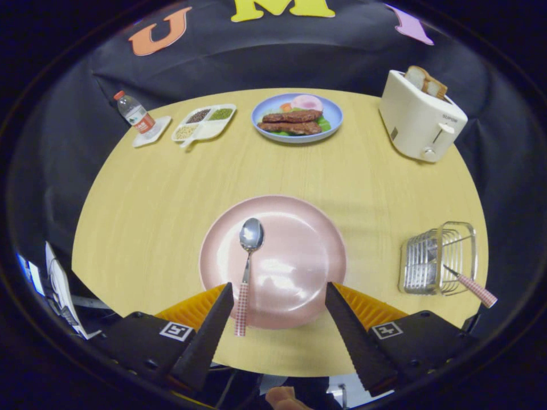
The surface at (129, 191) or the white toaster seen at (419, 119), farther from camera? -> That would be the surface at (129, 191).
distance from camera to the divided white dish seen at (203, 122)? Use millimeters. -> Estimated at 397 millimeters.
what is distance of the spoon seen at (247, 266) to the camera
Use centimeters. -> I'd estimate 24.0 centimeters.
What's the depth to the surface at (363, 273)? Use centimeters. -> Roughly 21.8 centimeters from the viewpoint.
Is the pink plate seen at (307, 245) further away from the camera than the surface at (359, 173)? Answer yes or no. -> No.
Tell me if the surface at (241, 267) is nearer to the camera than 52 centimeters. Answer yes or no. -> Yes.
